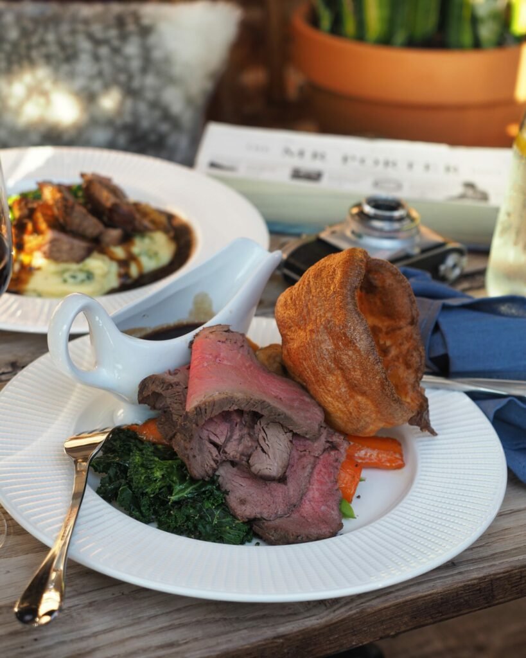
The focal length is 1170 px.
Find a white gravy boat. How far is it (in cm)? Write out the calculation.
Location: (164, 307)
Edge pixels: (59, 368), (280, 257)
Apparent size = sqrt((280 - 59)^2 + (368 - 257)^2) = 247 px
Actual size ≈ 15.7 cm
Depth = focal length * actual size / apparent size = 1170 * 15.7 / 247 = 74.4 cm
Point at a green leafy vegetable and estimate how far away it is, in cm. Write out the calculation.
Location: (164, 490)
Edge pixels: (103, 453), (249, 540)
Apparent size = sqrt((249 - 103)^2 + (540 - 453)^2) = 170 px
Actual size ≈ 9.6 cm
Depth = focal length * actual size / apparent size = 1170 * 9.6 / 170 = 66.1 cm
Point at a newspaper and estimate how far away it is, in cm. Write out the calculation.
Location: (356, 175)
Edge pixels: (195, 162), (503, 191)
Apparent size = sqrt((503 - 195)^2 + (191 - 162)^2) = 309 px
Actual size ≈ 27.5 cm
Depth = focal length * actual size / apparent size = 1170 * 27.5 / 309 = 104.1 cm
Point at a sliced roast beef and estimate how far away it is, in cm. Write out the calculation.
Location: (250, 438)
Edge pixels: (189, 367), (335, 533)
Apparent size = sqrt((335 - 189)^2 + (533 - 367)^2) = 221 px
Actual size ≈ 12.6 cm
Depth = focal length * actual size / apparent size = 1170 * 12.6 / 221 = 66.7 cm
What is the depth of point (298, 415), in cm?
67.2
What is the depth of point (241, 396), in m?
0.650
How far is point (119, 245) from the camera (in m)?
0.986
